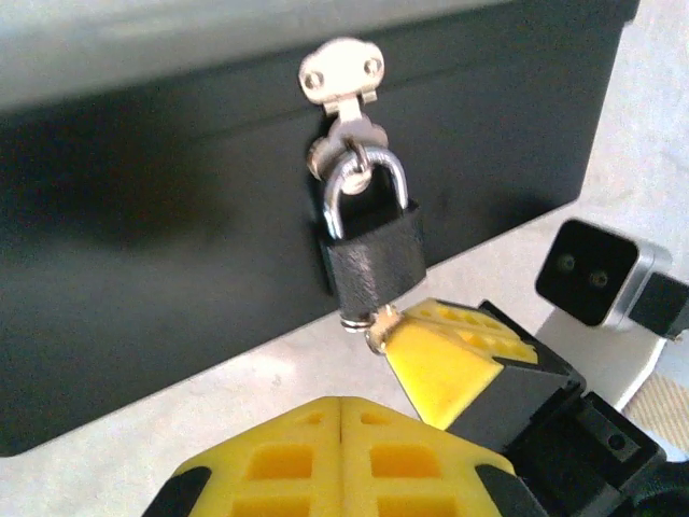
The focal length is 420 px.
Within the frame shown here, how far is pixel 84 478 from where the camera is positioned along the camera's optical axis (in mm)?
307

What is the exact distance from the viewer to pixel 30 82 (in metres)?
0.222

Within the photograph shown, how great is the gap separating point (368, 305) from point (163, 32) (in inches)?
8.15

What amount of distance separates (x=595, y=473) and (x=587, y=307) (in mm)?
68

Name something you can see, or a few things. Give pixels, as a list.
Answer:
- hasp (342, 75)
- small dark padlock (376, 253)
- black box (163, 215)

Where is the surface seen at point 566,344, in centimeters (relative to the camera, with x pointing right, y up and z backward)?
(11.3, -4.2, -20.8)

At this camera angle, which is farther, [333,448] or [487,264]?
[487,264]

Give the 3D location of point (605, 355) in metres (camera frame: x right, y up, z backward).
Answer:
(0.122, -0.044, -0.191)

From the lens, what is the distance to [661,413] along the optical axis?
0.671 meters

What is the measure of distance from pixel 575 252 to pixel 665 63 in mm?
395

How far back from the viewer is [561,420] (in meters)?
0.184

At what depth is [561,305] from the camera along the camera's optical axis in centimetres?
20.1

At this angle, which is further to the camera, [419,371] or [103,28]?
[103,28]

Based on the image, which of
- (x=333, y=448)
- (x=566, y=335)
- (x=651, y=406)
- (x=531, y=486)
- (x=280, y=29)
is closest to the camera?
(x=333, y=448)

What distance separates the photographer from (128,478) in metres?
0.323

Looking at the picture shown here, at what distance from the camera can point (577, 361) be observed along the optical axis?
20.1 cm

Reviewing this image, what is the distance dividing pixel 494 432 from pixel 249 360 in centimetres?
21.8

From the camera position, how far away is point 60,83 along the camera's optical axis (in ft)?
0.747
